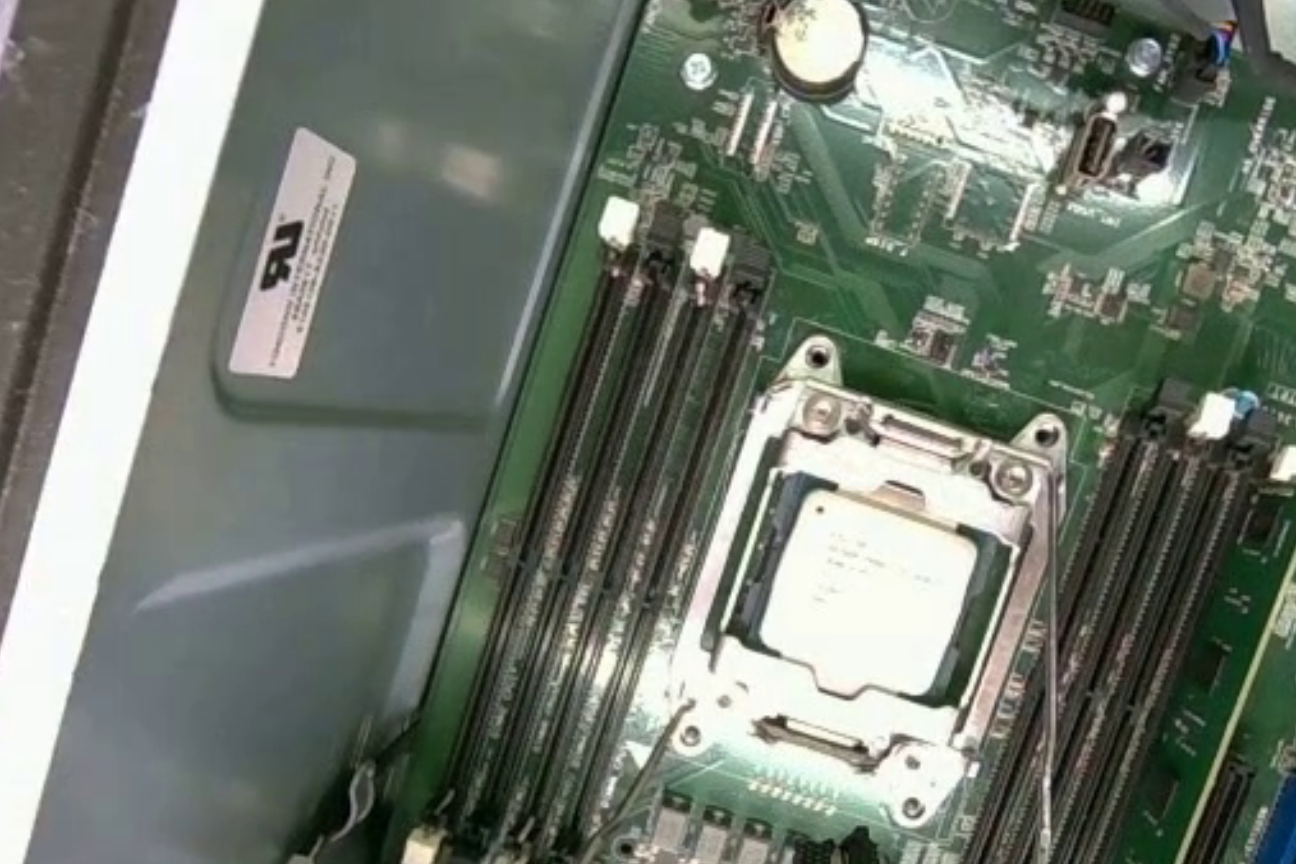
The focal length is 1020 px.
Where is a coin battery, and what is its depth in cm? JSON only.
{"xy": [814, 39], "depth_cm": 22.2}
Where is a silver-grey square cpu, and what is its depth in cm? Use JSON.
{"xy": [865, 584], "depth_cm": 23.1}
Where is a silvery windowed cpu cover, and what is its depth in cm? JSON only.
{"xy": [903, 440], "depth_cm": 23.0}
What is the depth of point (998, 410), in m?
0.235
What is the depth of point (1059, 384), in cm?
23.5
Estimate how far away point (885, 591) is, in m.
0.231
